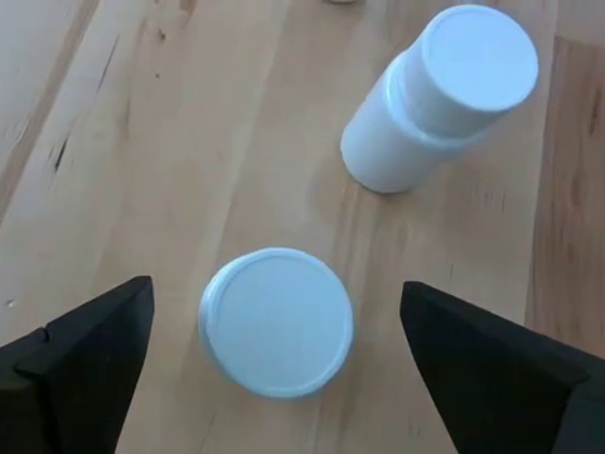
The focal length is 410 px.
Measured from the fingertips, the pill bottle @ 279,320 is 1.4 cm away.
